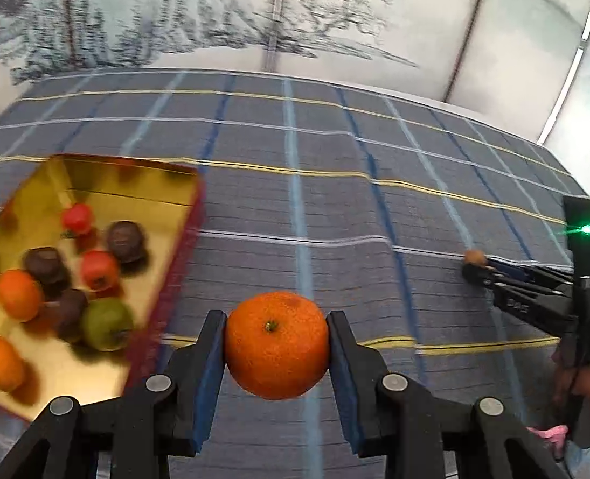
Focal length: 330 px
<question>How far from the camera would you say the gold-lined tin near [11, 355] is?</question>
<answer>Maybe 15.5 cm.</answer>
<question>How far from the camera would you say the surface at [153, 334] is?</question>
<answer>Maybe 19.7 cm.</answer>
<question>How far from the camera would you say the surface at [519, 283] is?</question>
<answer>Maybe 23.6 cm.</answer>
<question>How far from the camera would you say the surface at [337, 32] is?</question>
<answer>Maybe 68.6 cm.</answer>
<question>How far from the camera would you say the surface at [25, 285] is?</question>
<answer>Maybe 18.6 cm.</answer>
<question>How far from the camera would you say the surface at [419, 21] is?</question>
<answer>Maybe 65.8 cm.</answer>
